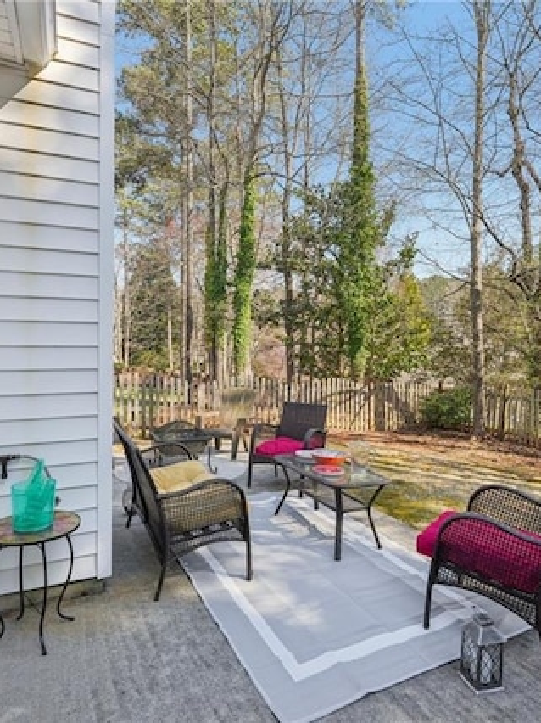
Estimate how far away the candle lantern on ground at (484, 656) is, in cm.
222.1
